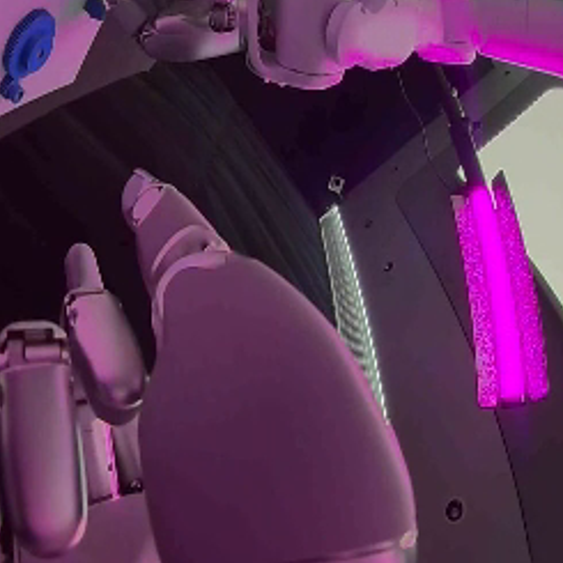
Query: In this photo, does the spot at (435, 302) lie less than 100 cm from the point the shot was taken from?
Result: Nope.
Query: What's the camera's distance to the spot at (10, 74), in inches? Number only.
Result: 7.3
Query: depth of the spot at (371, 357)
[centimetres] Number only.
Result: 196.0
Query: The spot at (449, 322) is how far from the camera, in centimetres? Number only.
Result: 172.5
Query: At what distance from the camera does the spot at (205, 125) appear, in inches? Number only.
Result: 64.9
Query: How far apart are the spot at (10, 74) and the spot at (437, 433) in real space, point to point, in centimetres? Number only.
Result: 179.3
